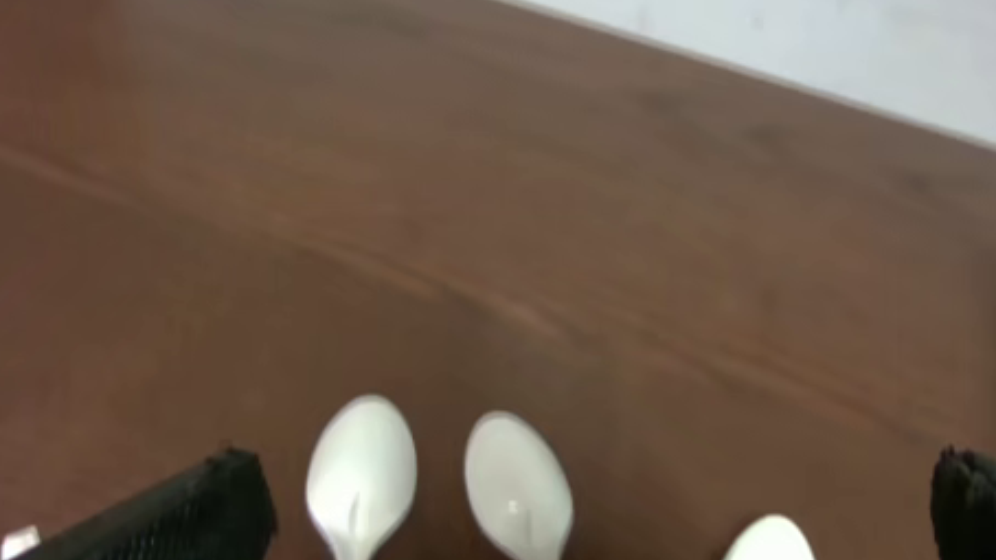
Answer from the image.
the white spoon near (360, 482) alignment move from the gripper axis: left 8.2 cm, then down 11.7 cm
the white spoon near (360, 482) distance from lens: 25.3 cm
